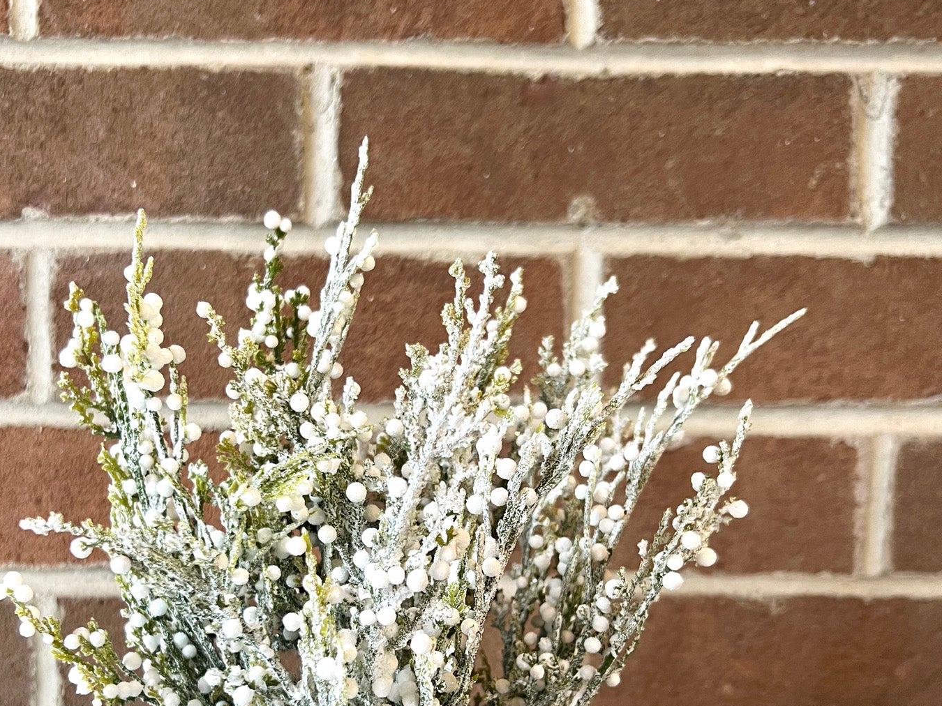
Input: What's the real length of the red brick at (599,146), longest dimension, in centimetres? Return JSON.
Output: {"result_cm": 20.5}
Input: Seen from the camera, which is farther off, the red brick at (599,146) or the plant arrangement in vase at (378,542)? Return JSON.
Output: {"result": "red brick"}
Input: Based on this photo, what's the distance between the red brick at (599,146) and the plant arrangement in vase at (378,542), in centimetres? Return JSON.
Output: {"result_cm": 26.8}
